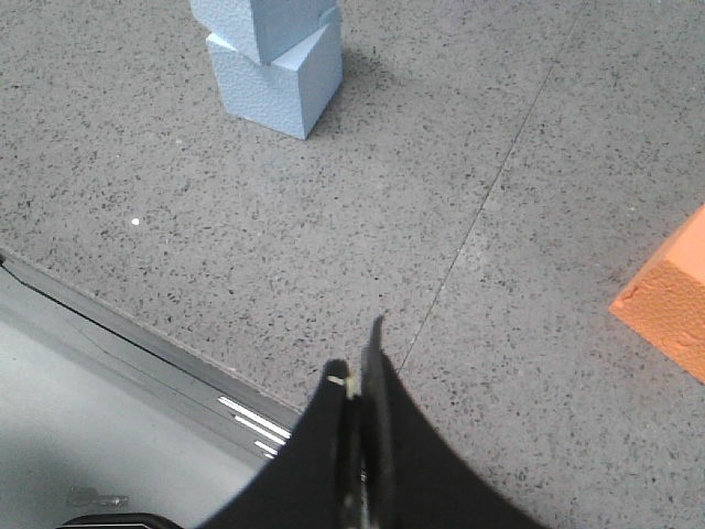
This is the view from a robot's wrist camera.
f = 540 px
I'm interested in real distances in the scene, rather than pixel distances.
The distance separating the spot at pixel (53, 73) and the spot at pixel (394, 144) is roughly 243 mm.
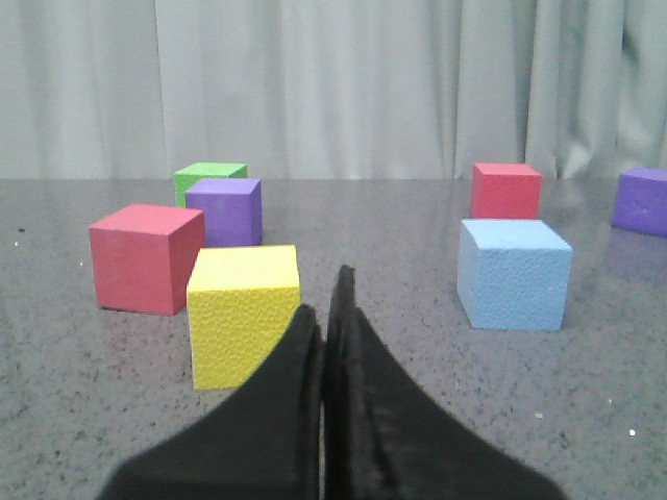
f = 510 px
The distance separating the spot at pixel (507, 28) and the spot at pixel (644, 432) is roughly 620 mm.
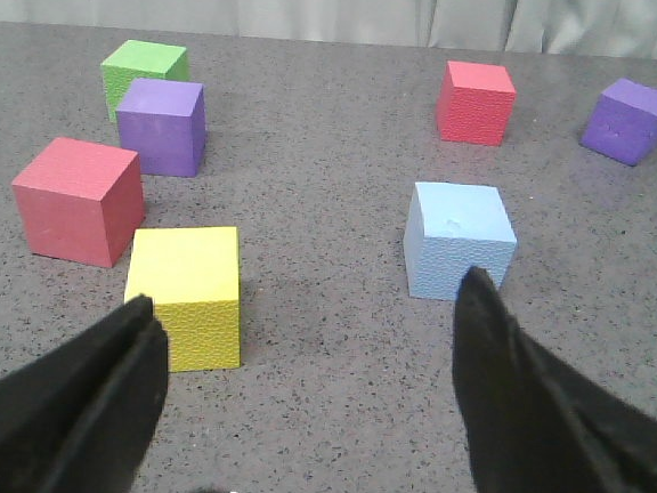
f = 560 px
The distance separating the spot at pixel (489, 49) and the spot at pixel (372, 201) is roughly 420 mm.
